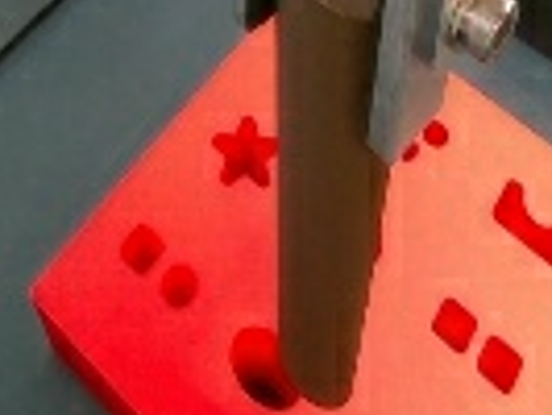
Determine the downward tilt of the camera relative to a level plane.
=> 57°
